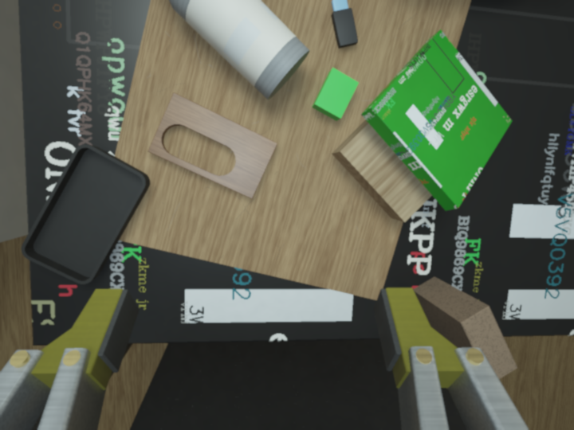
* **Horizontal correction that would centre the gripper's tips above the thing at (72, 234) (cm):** 14.0cm
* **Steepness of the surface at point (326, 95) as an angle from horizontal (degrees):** 0°
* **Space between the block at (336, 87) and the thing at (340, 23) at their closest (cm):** 2.3cm
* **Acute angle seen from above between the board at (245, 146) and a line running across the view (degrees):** 25°
